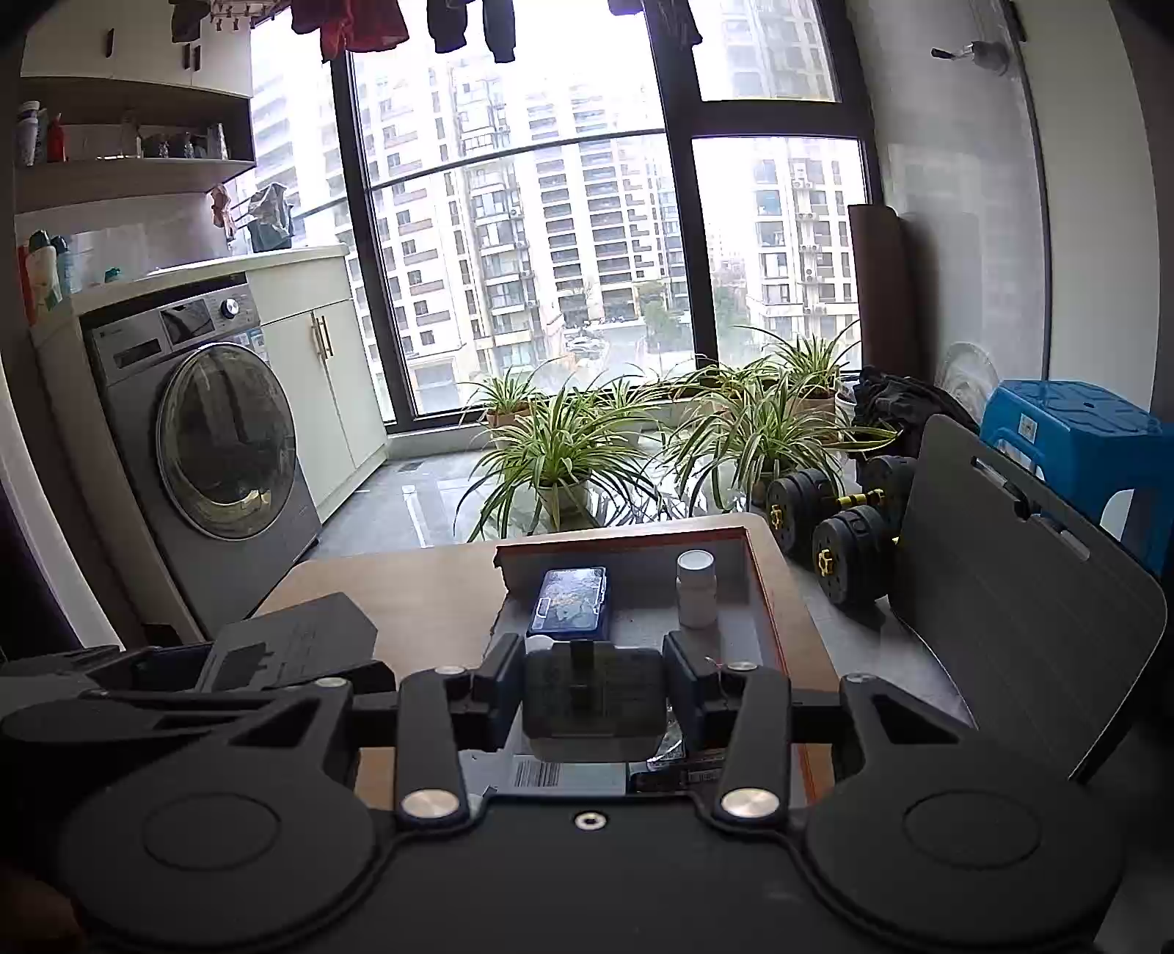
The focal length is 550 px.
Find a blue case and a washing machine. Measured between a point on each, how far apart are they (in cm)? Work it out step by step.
Blue case: at (569, 602), depth ≈ 43.1 cm
Washing machine: at (213, 448), depth ≈ 107.3 cm
Offset across the image ≈ 91.3 cm
Depth offset = 107.3 - 43.1 = 64.2 cm
Total distance = √(offset across the image² + depth offset²) = √(91.3² + 64.2²) = 111.6 cm
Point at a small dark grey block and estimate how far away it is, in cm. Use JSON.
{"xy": [591, 698], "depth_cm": 12.0}
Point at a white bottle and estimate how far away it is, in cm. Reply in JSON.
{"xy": [695, 588], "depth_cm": 41.2}
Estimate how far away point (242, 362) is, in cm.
114.3
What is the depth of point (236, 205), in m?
1.540
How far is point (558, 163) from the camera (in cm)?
164.9
